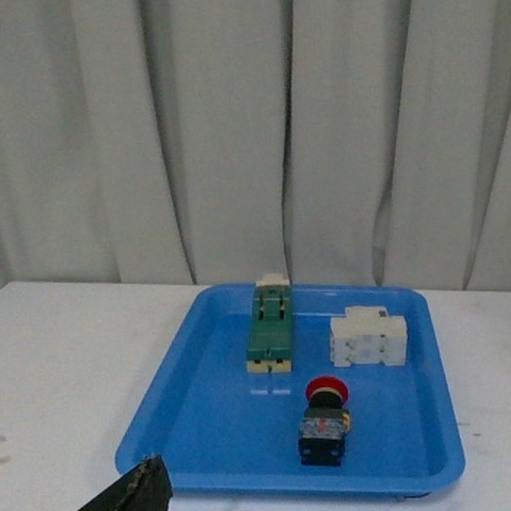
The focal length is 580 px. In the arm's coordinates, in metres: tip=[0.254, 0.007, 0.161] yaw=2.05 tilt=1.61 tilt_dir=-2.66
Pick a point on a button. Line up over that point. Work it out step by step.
Button: pixel (325, 420)
Going straight down, the gripper lands: below the picture
Error right in the picture ≈ -0.017 m
Error up in the picture ≈ 0.305 m
Picture right, in the arm's axes = (cos(yaw), sin(yaw)) = (cos(2.05), sin(2.05)) = (-0.461, 0.887)
Picture up, in the arm's axes = (-sin(yaw), cos(yaw)) = (-0.887, -0.461)
Move = error right × picture right + error up × picture up = -0.017 × (-0.461, 0.887) + 0.305 × (-0.887, -0.461) = (-0.263, -0.156) m
New position = tip + move = (0.254, 0.007) + (-0.263, -0.156) = (-0.009, -0.149) m
Length of the move = √((-0.263)² + (-0.156)²) = 0.306 m
Lined up already (within 0.02 m)? 0.306 ≥ 0.02, so no
